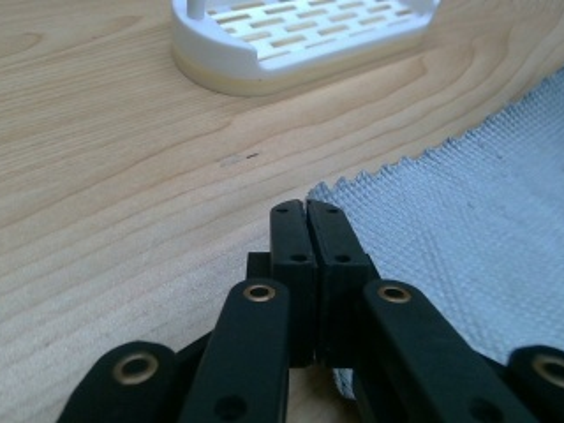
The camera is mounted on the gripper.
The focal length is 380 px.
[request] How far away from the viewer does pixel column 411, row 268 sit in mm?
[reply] About 118 mm.
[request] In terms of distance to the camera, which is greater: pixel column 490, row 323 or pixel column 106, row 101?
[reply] Pixel column 106, row 101.
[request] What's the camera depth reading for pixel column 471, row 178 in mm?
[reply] About 167 mm.
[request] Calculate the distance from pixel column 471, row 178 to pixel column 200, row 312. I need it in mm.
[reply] About 126 mm.
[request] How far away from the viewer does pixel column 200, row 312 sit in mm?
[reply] About 112 mm.
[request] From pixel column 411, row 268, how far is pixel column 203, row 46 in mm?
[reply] About 121 mm.
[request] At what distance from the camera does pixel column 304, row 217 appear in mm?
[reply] About 99 mm.
